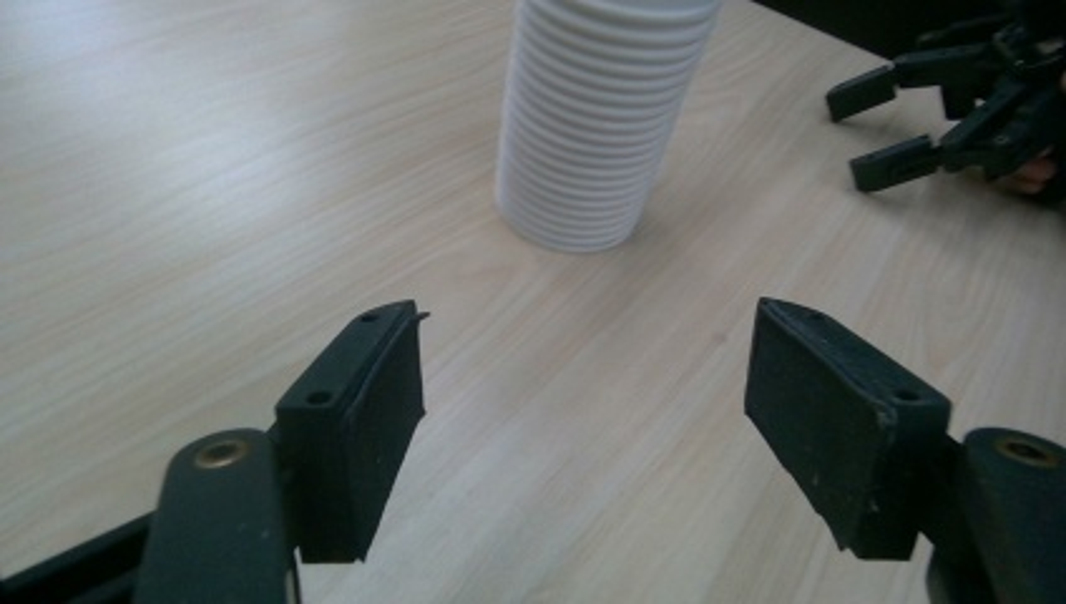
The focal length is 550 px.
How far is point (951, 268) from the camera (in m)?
0.290
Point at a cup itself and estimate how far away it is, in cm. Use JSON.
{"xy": [604, 54], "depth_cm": 18.1}
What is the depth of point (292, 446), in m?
0.067
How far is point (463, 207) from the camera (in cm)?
26.0
